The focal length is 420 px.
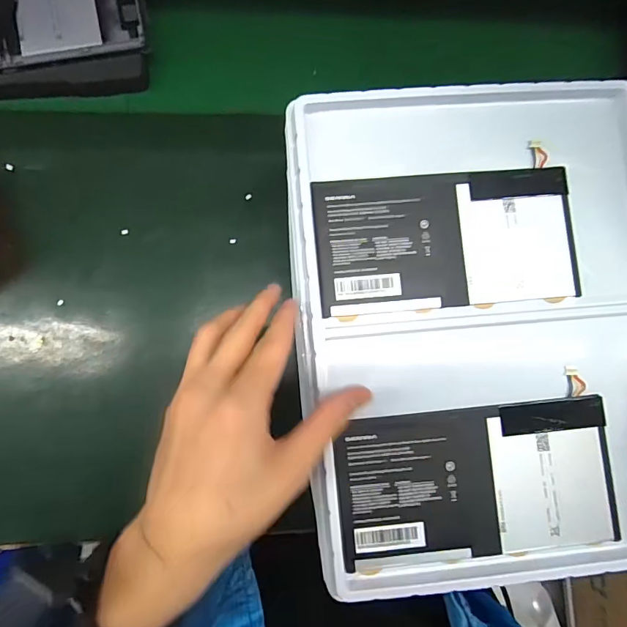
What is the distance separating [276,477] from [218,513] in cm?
3.3

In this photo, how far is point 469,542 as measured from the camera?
259mm

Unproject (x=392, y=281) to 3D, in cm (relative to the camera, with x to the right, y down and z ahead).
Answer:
(5.2, -2.1, 27.6)

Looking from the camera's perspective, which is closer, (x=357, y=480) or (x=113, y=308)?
(x=357, y=480)

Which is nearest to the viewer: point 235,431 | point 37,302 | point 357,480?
point 235,431

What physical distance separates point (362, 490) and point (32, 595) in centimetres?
17.5

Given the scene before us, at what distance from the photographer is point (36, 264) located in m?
0.383

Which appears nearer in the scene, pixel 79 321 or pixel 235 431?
pixel 235 431

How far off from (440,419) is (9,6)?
533mm

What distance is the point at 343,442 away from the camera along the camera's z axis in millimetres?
263

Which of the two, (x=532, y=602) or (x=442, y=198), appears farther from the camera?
(x=532, y=602)

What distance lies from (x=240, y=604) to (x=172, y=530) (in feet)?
0.319

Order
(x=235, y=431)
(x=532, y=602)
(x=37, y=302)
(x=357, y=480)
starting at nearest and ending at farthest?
1. (x=235, y=431)
2. (x=357, y=480)
3. (x=37, y=302)
4. (x=532, y=602)

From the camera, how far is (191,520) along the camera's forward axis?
0.679 feet

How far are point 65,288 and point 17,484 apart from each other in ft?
0.572

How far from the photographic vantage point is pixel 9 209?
0.388 m

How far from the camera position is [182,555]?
21.0 cm

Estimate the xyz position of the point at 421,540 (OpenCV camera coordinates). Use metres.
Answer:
(0.067, 0.141, 0.259)

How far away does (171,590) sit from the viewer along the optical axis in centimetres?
21.6

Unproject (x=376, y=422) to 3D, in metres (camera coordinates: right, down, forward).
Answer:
(0.040, 0.069, 0.265)

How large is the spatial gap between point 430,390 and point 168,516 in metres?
0.171

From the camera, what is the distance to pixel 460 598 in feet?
0.997

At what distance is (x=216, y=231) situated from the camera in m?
0.401
